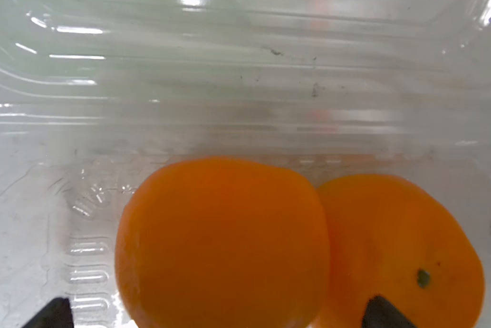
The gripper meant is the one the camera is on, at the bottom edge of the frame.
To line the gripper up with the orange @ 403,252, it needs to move 68 millimetres to the right.
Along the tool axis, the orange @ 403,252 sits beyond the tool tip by 25 millimetres.
